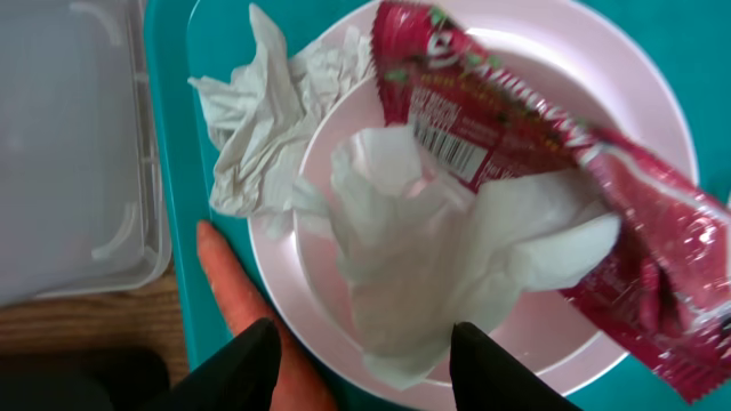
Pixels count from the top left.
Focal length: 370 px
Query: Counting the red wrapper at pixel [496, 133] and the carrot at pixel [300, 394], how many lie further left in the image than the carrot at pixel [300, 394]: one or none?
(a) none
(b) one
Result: a
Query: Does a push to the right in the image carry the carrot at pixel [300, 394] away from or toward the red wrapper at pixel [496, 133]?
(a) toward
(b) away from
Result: a
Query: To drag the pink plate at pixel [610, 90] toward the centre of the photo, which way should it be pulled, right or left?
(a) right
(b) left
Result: b
